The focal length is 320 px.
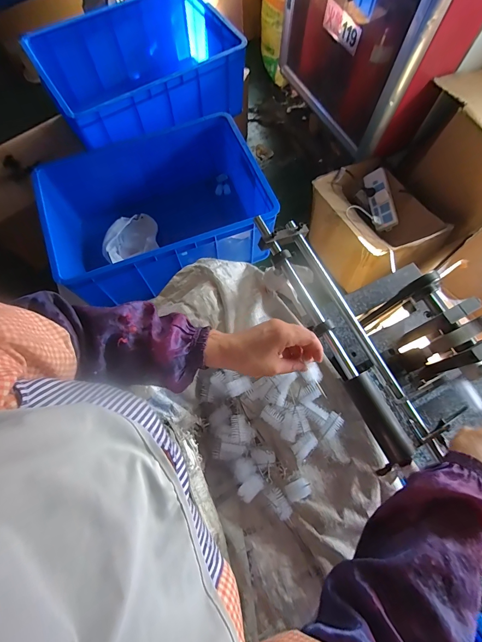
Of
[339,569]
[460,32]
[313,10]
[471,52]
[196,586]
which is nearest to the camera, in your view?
[196,586]

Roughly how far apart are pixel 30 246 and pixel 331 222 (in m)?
1.191

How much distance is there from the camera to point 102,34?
3.658ft

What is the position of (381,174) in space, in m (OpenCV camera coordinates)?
(0.539, -0.568, 1.217)

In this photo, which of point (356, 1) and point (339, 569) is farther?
point (356, 1)

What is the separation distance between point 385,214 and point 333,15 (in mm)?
731

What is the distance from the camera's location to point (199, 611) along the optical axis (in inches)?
8.31

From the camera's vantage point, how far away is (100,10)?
41.35 inches

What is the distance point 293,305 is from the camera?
0.619 m

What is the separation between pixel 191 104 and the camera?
1053 millimetres

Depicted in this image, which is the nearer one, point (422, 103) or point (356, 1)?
point (422, 103)

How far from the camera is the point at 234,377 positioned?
0.544 meters

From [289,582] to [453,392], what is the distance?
1.341 ft

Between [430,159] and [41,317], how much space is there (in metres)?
1.250

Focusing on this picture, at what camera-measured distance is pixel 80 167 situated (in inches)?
38.68

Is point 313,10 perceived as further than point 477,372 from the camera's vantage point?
Yes

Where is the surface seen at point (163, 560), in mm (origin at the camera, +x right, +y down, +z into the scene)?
(-52, 160, 220)

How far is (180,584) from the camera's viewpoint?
0.713 feet

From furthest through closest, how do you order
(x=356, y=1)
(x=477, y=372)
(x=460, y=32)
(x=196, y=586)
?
(x=356, y=1)
(x=460, y=32)
(x=477, y=372)
(x=196, y=586)

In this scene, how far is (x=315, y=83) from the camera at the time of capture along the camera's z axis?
1470mm

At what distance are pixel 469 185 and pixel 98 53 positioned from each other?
1.401m

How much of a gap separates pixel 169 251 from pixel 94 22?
3.051 ft

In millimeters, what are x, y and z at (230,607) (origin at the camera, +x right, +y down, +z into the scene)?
(-8, 206, 239)
